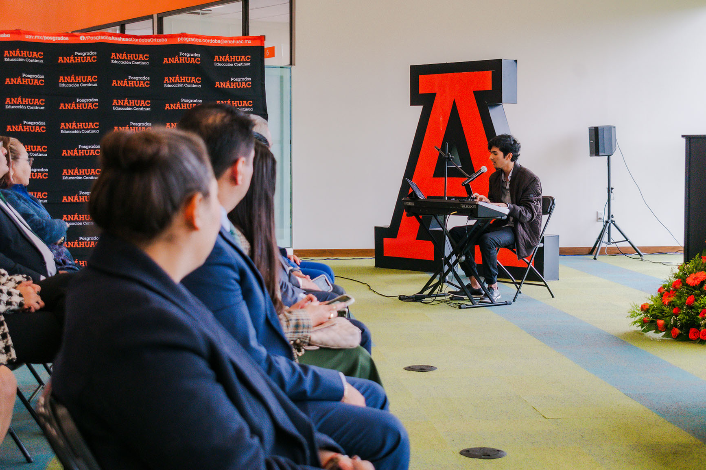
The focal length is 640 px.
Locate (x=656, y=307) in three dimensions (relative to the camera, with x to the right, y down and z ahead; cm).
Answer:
(206, 49, 435)

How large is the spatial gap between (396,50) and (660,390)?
585 centimetres

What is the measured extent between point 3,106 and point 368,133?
4.17m

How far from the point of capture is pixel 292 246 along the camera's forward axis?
6.68 metres

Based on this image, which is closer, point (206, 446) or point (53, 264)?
point (206, 446)

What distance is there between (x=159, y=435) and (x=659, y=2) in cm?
905

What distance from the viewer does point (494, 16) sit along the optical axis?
8037 millimetres

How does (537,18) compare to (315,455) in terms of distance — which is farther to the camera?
(537,18)

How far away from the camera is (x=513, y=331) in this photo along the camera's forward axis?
4431 mm

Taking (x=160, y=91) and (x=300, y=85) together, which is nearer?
(x=160, y=91)

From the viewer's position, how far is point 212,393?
0.92 meters

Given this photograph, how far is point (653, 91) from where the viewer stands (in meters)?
8.30

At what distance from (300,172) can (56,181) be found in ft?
10.8

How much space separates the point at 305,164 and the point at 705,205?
5115 millimetres

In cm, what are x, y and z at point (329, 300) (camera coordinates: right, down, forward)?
(-9, 25, 248)

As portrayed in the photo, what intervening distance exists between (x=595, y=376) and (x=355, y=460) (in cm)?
255

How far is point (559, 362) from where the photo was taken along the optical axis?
3.70m

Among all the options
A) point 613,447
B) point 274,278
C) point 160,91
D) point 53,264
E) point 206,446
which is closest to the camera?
point 206,446

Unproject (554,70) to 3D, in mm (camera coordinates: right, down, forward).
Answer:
(2556, -2093, 8166)

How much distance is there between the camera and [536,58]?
8.13m

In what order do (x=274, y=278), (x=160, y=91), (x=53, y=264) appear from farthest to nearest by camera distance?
(x=160, y=91), (x=53, y=264), (x=274, y=278)

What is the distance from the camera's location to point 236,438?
936 millimetres

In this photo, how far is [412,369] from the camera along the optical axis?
141 inches
